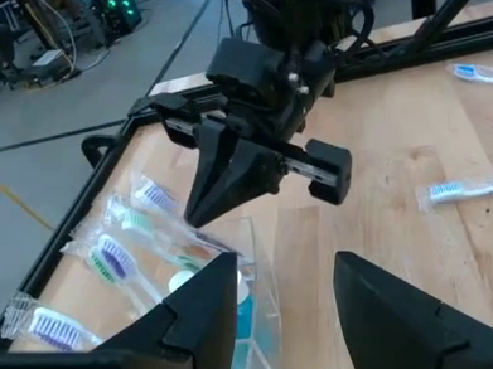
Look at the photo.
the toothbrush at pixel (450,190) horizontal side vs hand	right
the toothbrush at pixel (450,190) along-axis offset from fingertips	30.3 cm
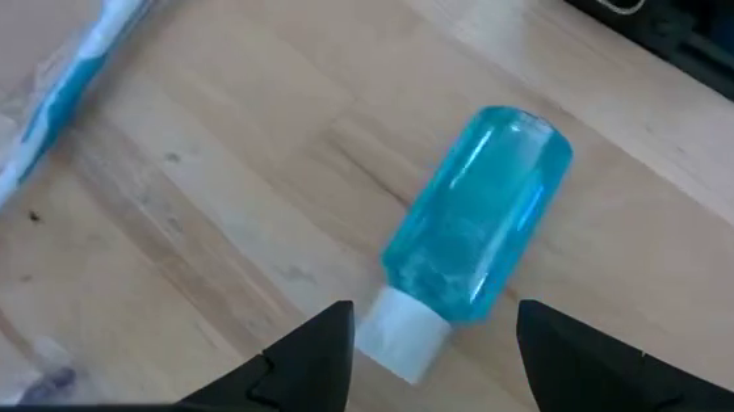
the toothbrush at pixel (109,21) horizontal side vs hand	left
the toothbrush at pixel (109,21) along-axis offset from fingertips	9.0 cm
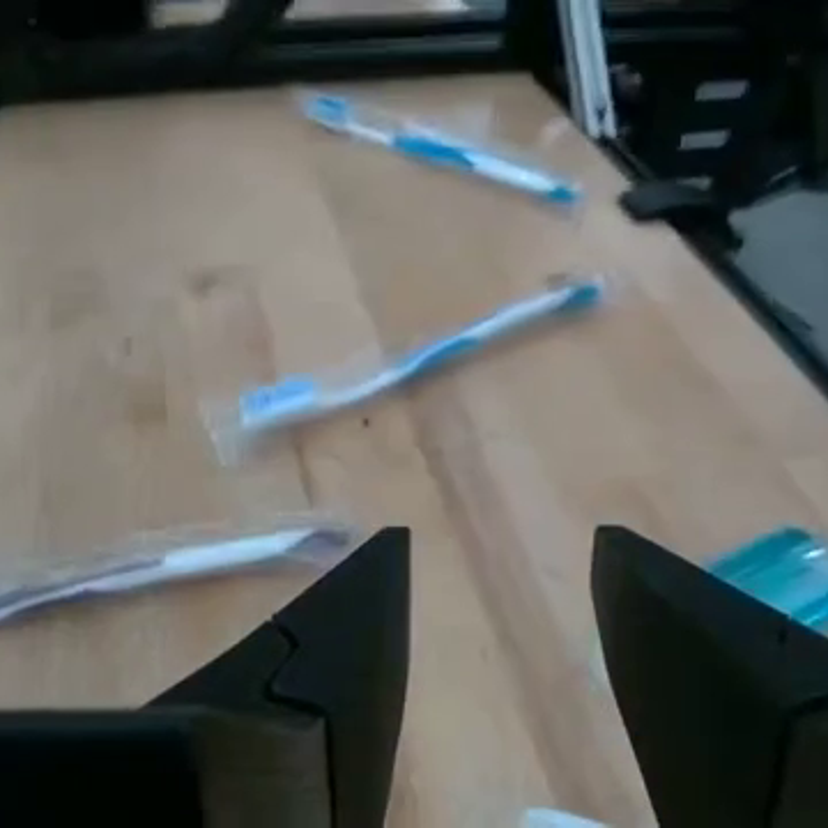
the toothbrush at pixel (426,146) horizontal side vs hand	left
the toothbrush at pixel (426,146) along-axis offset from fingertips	39.2 cm
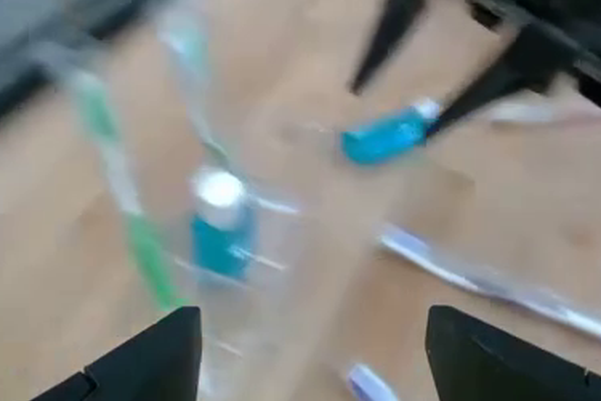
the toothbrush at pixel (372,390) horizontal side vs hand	right
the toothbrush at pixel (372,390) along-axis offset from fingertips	14.5 cm
